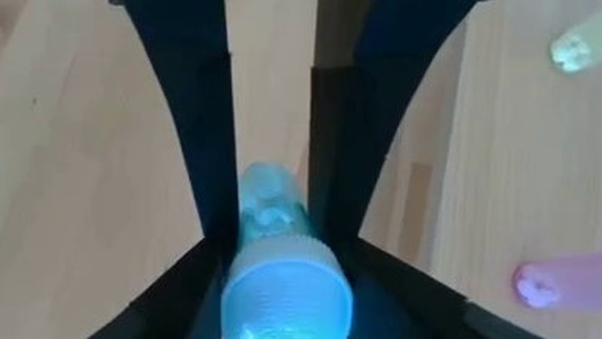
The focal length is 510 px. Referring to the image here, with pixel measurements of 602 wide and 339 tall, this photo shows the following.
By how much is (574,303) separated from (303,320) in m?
0.195

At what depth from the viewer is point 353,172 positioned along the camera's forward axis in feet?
0.343

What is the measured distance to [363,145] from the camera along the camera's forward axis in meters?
0.103

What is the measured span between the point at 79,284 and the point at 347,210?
0.923 ft

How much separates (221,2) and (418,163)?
1.226 ft

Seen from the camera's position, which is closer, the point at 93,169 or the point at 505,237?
the point at 505,237

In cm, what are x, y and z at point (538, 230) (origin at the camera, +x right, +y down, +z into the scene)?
(12.2, 3.2, 28.3)

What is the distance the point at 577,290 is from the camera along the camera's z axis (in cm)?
23.9

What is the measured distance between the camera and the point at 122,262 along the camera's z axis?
341mm

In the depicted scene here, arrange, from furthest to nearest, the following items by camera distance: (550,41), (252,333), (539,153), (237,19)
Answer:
1. (237,19)
2. (550,41)
3. (539,153)
4. (252,333)

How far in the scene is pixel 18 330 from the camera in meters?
0.308

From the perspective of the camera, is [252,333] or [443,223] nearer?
[252,333]

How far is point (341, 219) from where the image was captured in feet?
0.354

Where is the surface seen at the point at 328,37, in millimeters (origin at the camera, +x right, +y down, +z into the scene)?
(6, -29, 113)

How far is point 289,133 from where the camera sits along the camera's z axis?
41.1 centimetres

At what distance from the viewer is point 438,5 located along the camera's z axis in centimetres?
9.2

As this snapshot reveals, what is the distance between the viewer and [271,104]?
1.351ft

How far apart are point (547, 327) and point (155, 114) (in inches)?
11.13

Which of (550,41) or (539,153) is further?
(550,41)

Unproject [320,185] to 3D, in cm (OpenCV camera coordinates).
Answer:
(0.4, 0.3, 10.9)

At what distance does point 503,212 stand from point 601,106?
100mm

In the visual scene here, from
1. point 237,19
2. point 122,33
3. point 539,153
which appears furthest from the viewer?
point 237,19

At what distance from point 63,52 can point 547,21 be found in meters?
0.326
